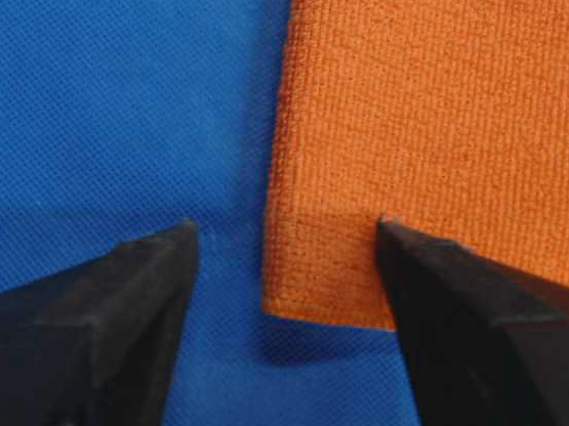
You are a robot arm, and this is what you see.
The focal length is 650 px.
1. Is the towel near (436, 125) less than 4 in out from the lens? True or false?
False
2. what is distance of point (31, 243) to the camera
Looks like 6.5 in.
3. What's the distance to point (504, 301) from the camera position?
4.1 in or so.
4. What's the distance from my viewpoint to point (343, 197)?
Maybe 6.6 in.
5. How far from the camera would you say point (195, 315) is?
It's roughly 6.6 in from the lens.
